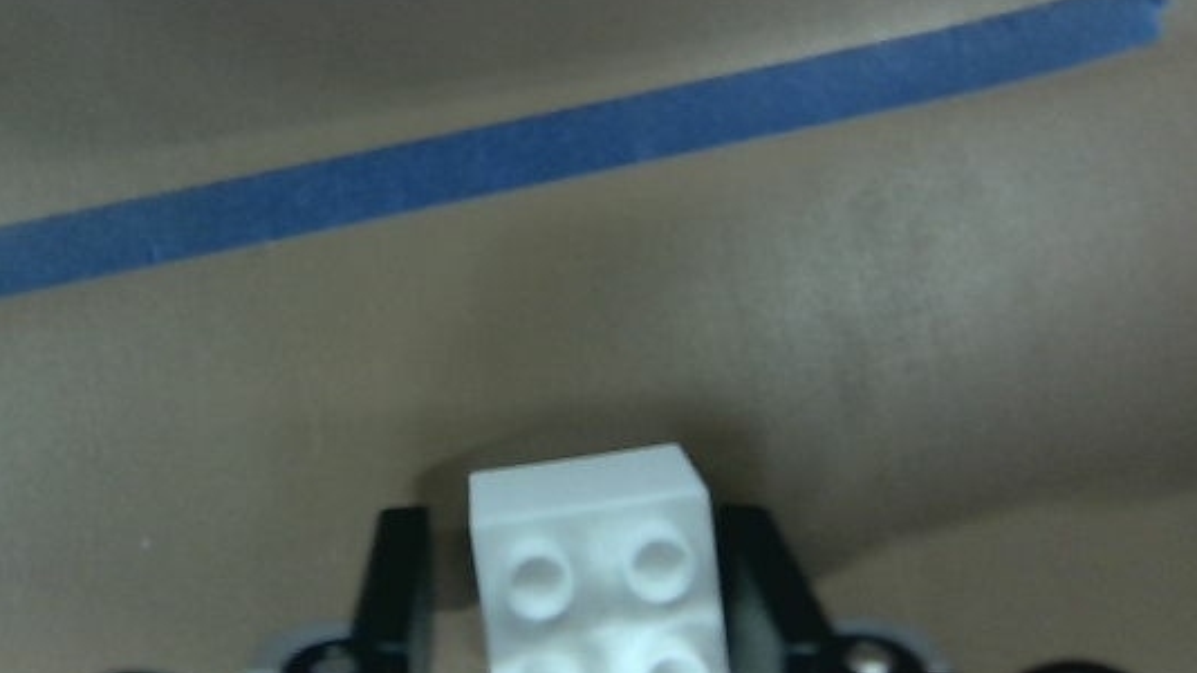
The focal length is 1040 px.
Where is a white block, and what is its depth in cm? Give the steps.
Pixel: (595, 552)
Opposite edges: (482, 605), (716, 578)
Span in pixels = √((716 − 482)² + (605 − 578)²) = 236 px
Actual span ≈ 3.2 cm
Distance from the camera = focal length × actual span / span in pixels = 1040 × 3.2 / 236 = 14.1 cm
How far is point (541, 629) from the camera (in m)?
0.140
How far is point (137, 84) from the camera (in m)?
0.155
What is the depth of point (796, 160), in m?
0.159
